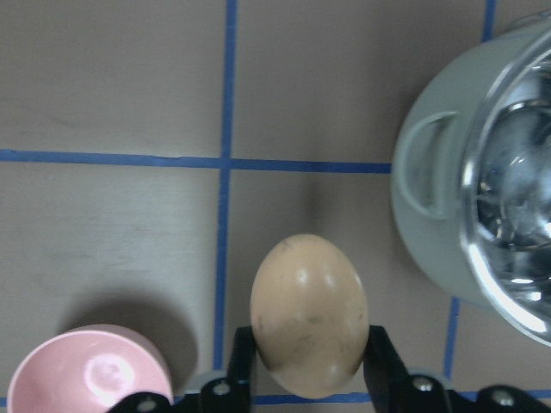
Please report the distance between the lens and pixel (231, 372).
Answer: 12.2 cm
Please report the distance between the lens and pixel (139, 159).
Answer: 36.5 cm
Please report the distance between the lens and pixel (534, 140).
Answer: 35.0 cm
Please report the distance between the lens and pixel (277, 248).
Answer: 15.7 cm
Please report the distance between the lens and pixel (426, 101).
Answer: 31.8 cm
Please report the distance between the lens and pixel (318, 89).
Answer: 36.9 cm
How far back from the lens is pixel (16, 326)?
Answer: 37.7 cm
